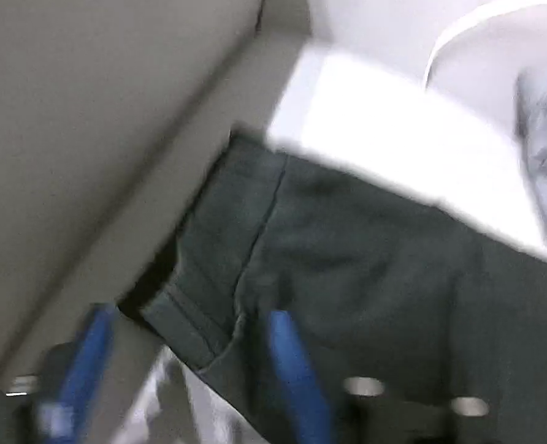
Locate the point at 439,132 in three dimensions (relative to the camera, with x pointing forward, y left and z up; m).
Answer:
(0.368, -0.179, 0.092)

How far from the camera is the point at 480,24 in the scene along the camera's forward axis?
1.211 ft

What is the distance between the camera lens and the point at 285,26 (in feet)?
1.429

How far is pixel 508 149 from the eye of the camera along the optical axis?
1.328ft

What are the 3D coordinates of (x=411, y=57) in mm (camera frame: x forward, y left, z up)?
(425, -182, 203)

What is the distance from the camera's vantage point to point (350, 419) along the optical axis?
0.071 metres

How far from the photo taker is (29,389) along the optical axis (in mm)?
64

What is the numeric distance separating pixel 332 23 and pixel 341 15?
17 millimetres

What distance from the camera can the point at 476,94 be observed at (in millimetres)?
429

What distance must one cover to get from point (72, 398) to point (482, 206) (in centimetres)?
33.5

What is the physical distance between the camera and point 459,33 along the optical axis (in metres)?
0.386

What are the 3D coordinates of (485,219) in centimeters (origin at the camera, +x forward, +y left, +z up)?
(29.5, -18.8, 0.2)

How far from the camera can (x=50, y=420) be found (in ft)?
0.190

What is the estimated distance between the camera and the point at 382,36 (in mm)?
417
